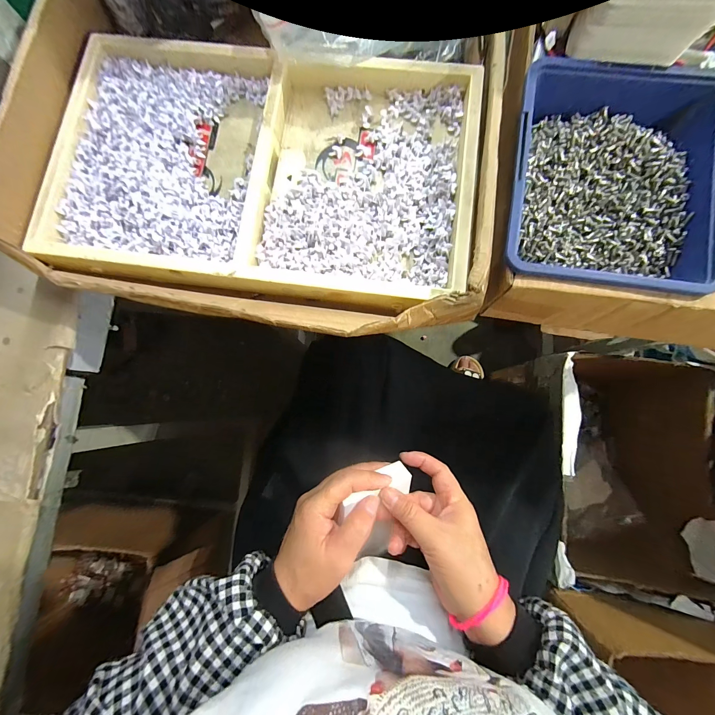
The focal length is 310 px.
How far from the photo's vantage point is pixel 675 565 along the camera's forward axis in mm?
587

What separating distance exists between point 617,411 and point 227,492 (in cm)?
109.7

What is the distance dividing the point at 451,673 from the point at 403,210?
1.037 feet

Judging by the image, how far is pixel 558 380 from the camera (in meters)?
0.602

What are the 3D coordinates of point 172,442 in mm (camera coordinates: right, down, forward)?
(-598, 275, 996)

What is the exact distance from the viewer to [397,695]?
168 mm

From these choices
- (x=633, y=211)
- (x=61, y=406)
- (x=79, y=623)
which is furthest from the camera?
(x=79, y=623)

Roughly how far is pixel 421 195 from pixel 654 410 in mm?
791

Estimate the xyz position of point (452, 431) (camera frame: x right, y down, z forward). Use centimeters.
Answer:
(15.0, 11.7, 48.6)

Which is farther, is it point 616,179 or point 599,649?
point 599,649

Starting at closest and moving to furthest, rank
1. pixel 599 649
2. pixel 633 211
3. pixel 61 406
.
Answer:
pixel 633 211 < pixel 61 406 < pixel 599 649

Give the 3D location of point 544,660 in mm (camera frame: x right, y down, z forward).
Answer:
(126, 205, 208)

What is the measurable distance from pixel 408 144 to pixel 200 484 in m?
1.019

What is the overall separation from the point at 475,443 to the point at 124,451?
1002mm

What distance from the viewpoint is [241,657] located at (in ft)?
0.731

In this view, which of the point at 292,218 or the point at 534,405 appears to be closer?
the point at 292,218

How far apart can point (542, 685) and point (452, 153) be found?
384mm

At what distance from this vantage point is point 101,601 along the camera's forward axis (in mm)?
853

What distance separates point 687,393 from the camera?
2.022 ft

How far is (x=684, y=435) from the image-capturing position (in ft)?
2.009

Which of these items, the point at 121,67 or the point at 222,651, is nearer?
the point at 222,651

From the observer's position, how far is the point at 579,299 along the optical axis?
0.194 m

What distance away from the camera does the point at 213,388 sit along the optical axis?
1036 mm
